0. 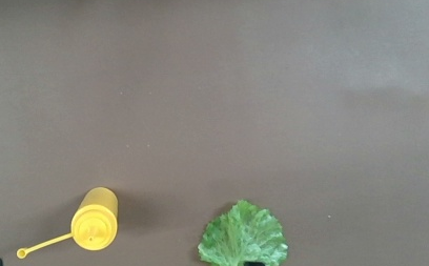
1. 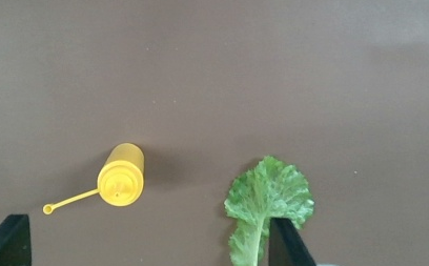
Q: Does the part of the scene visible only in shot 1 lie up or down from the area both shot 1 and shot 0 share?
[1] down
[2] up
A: 1
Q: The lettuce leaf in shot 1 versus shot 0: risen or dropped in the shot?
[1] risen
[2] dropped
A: 1
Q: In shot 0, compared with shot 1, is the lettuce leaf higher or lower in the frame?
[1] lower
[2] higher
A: 1
